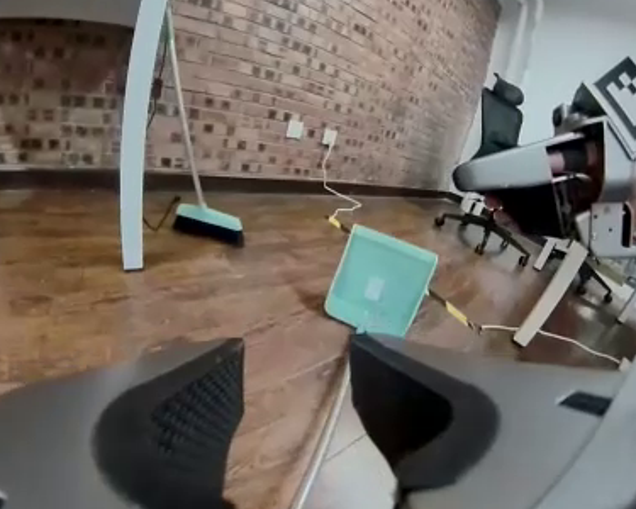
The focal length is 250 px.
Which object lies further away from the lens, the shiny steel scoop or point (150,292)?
No shiny steel scoop in view, so I can't say.

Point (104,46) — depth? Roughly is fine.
Estimated at 0.53 meters.

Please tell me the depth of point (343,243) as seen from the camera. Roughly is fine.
Somewhere near 1.07 meters.

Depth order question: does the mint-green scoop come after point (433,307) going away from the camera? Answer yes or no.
no

